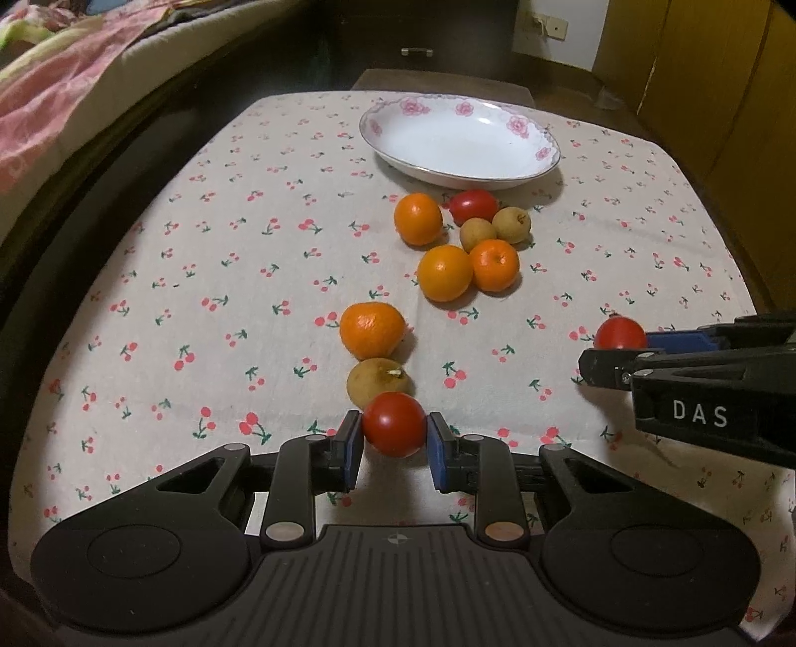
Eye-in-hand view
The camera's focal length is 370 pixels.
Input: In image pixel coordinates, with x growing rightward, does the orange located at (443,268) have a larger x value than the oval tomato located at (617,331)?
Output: no
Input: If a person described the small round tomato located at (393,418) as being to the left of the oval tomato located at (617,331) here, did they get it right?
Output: yes
